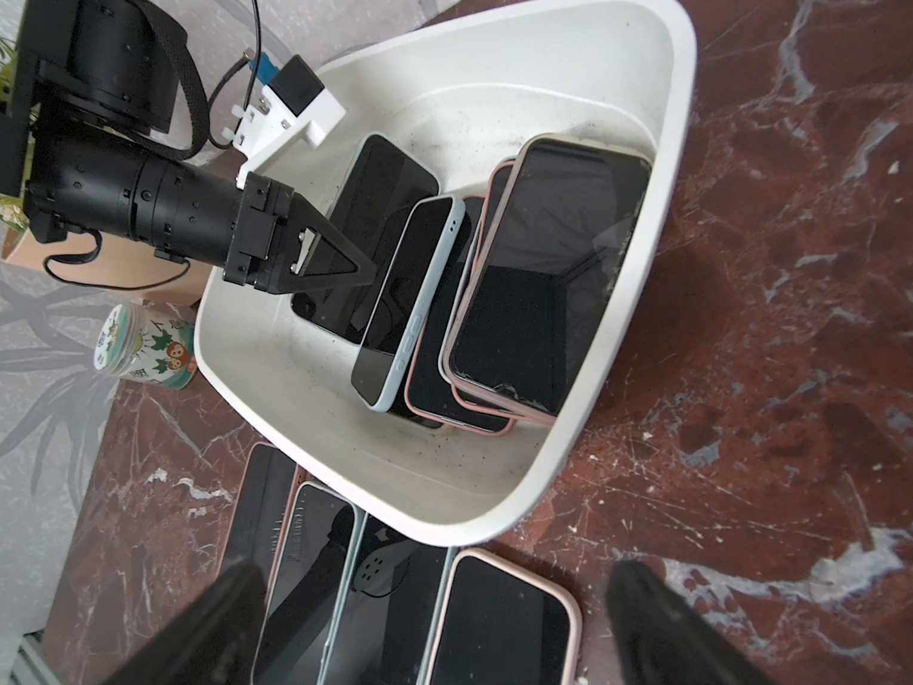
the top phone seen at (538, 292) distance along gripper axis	6 inches
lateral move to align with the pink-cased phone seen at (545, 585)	2 inches to the right
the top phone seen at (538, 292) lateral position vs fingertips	2 inches to the right
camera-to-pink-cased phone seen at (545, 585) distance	8 inches
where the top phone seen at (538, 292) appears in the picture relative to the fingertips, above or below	above
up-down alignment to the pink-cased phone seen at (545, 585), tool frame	4 inches down
